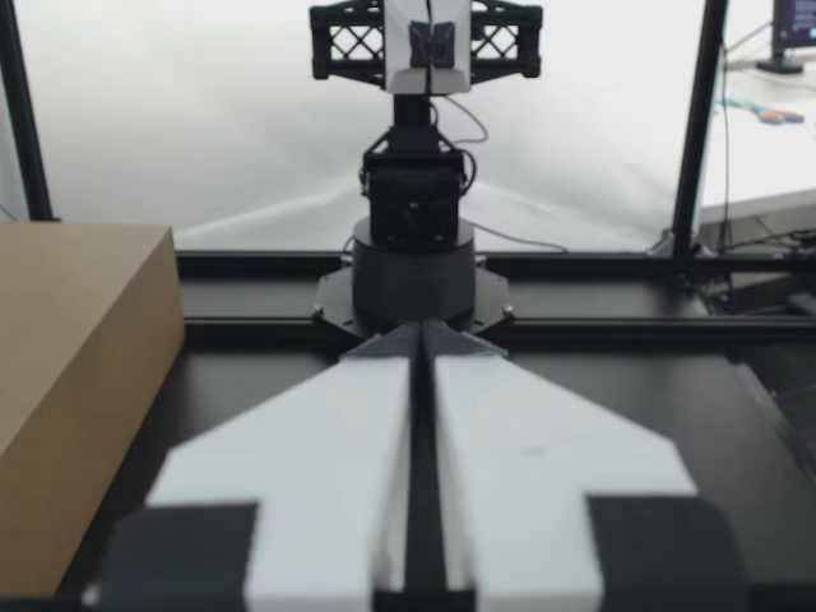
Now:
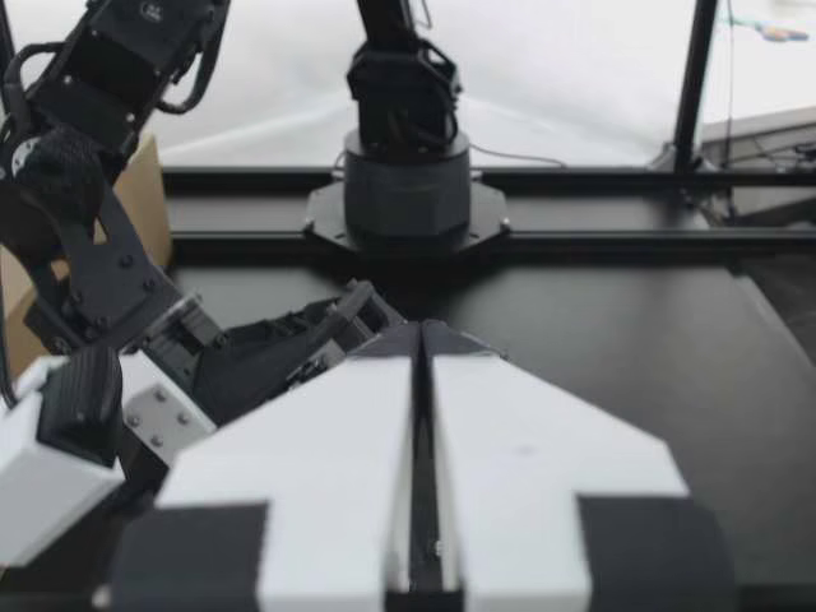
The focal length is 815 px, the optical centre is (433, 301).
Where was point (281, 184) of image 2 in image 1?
[290, 267]
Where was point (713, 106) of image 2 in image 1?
[711, 189]
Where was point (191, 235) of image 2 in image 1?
[203, 320]
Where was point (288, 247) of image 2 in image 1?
[296, 334]
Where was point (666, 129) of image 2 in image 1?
[665, 215]
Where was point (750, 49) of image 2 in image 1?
[747, 131]
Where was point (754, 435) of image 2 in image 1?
[754, 530]
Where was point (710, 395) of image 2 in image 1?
[711, 488]
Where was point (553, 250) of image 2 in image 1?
[556, 337]
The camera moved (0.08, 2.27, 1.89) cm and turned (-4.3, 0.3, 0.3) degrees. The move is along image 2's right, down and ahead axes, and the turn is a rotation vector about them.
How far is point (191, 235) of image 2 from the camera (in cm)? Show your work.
In image 1: (203, 320)
Lens distortion: small
Without the rotation = (203, 320) rotated by (4.3, -0.3, -0.3) degrees = (198, 260)
Parallax in y = 260 - 235 = 25 px
Pixels from centre = 260 - 301 = -41 px
Depth = (focal length * move down - pixels from centre * move ahead) / parallax = (815 * 2.27 - (-41) * 1.89) / 25 = (1850.05 - (-77.49)) / 25 = 1927.54 / 25 = 77.1 cm
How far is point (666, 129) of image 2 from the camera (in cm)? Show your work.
In image 1: (665, 215)
Lens distortion: small
Without the rotation = (665, 215) rotated by (4.3, -0.3, -0.3) degrees = (662, 151)
Parallax in y = 151 - 129 = 22 px
Pixels from centre = 151 - 301 = -150 px
Depth = (focal length * move down - pixels from centre * move ahead) / parallax = (815 * 2.27 - (-150) * 1.89) / 22 = (1850.05 - (-283.5)) / 22 = 2133.55 / 22 = 97.0 cm
